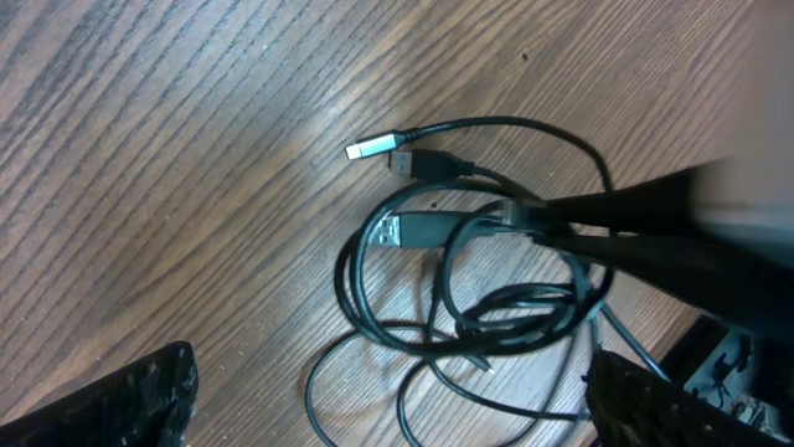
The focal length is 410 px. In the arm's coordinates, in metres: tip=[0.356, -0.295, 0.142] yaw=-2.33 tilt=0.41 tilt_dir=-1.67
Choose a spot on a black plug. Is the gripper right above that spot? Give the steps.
Black plug: pixel (419, 162)
Spot straight below the gripper: (313, 230)
Gap right in the picture ≈ 0.064 m
Gap up in the picture ≈ 0.039 m
Picture right, in the arm's axes = (cos(yaw), sin(yaw)) = (cos(-2.33), sin(-2.33)) = (-0.688, -0.725)
Picture up, in the arm's axes = (-sin(yaw), cos(yaw)) = (0.725, -0.688)
Move = gap right × picture right + gap up × picture up = 0.064 × (-0.688, -0.725) + 0.039 × (0.725, -0.688) = (-0.016, -0.073) m
New position = tip + move = (0.356, -0.295) + (-0.016, -0.073) = (0.340, -0.368) m
Distance to move = √((-0.016)² + (-0.073)²) = 0.075 m
Lined up (within 0.02 m)? 0.075 ≥ 0.02, so no
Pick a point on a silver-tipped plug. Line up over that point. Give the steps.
Silver-tipped plug: pixel (367, 150)
Spot straight below the gripper: (313, 230)
Gap right in the picture ≈ 0.033 m
Gap up in the picture ≈ 0.045 m
Picture right, in the arm's axes = (cos(yaw), sin(yaw)) = (cos(-2.33), sin(-2.33)) = (-0.688, -0.725)
Picture up, in the arm's axes = (-sin(yaw), cos(yaw)) = (0.725, -0.688)
Move = gap right × picture right + gap up × picture up = 0.033 × (-0.688, -0.725) + 0.045 × (0.725, -0.688) = (0.010, -0.055) m
New position = tip + move = (0.356, -0.295) + (0.010, -0.055) = (0.366, -0.350) m
Distance to move = √(0.010² + (-0.055)²) = 0.056 m
Already lined up (within 0.02 m)? 0.056 ≥ 0.02, so no
